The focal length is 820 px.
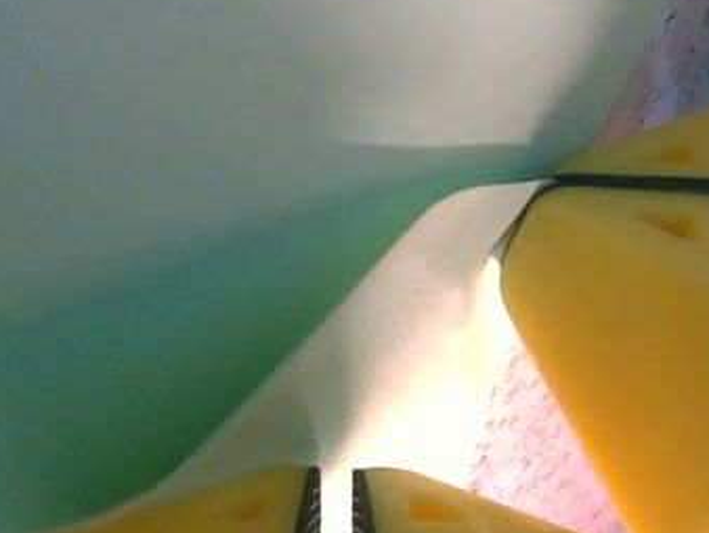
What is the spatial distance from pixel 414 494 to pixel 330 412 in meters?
0.016

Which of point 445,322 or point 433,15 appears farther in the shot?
point 445,322

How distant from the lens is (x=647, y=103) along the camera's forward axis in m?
0.107

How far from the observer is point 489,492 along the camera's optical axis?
6.43 inches

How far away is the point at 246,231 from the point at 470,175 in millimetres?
29

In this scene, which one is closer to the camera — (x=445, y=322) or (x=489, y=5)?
(x=489, y=5)

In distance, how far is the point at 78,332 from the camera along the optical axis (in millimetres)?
59

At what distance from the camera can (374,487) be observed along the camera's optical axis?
83mm

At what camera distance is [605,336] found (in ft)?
0.272

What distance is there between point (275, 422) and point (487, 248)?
0.105ft

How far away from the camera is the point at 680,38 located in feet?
0.334

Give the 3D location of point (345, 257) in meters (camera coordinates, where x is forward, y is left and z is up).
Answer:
(0.078, 0.001, 0.001)

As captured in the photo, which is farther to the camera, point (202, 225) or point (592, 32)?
point (592, 32)

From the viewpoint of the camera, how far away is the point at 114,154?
0.052 metres

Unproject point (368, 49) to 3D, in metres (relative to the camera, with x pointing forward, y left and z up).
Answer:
(0.063, -0.001, 0.017)

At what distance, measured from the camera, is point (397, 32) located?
0.064 metres

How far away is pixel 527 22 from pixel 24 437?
0.185 feet

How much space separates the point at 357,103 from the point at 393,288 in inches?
1.08

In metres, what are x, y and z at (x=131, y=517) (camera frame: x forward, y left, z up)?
(0.076, 0.021, -0.023)

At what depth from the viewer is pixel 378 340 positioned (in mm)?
93
